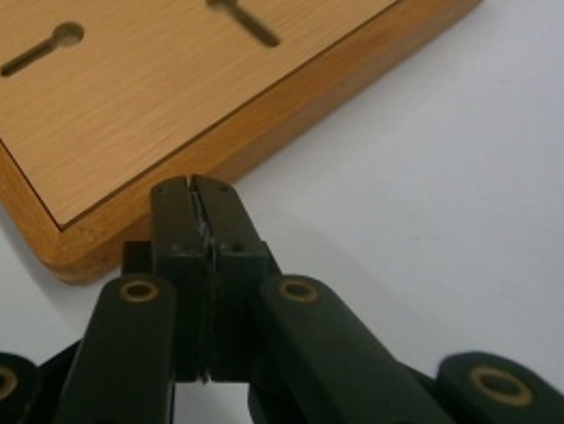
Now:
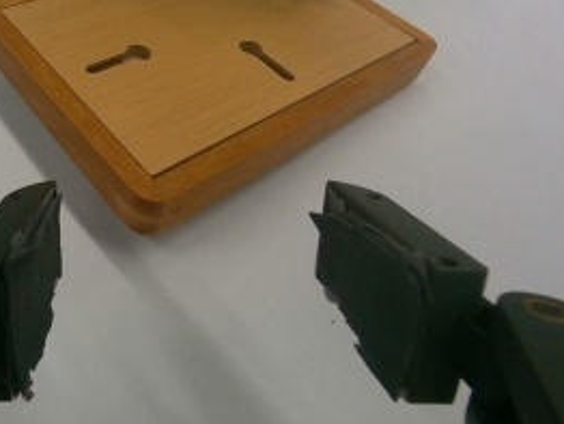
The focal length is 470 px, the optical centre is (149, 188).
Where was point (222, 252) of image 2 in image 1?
hidden
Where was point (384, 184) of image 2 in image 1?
[425, 177]
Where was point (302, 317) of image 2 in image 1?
hidden
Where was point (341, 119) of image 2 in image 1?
[359, 88]
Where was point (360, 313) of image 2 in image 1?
on the gripper
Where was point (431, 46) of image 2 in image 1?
out of view
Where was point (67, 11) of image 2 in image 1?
out of view
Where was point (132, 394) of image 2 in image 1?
out of view
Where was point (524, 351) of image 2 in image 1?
on the gripper
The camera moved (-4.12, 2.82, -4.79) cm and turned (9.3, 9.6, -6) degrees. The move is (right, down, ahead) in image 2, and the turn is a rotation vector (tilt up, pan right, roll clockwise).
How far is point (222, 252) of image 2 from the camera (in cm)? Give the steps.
Match in image 1: hidden, so can't triangulate
Depth by eye ≈ 16.9 cm
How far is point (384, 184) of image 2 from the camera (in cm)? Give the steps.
Match in image 1: (425, 177)
Lens distortion: small
Without the rotation = (425, 177) rotated by (-9.3, -9.6, 6) degrees = (326, 275)
Shift in y = 275 − 184 = 91 px
Pixels from centre = 275 − 188 = 87 px
Depth = (focal length × move down − pixels from centre × move ahead) / shift = (470 × 2.82 − 87 × (-4.79)) / 91 = (1325.4 − (-416.73)) / 91 = 1742.13 / 91 = 19.1 cm
